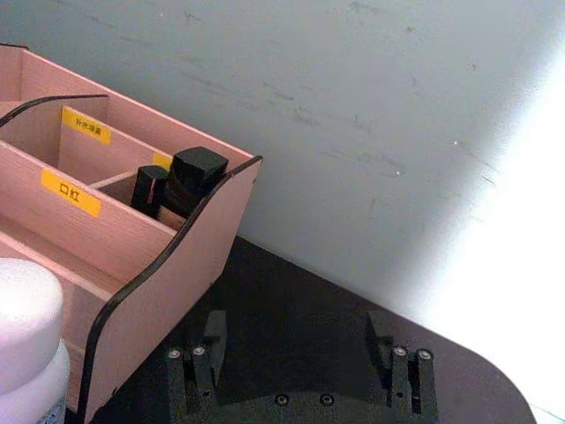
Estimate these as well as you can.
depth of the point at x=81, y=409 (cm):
20
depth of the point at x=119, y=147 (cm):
29
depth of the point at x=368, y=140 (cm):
38
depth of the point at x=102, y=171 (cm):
30
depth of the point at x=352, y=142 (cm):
38
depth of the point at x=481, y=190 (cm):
36
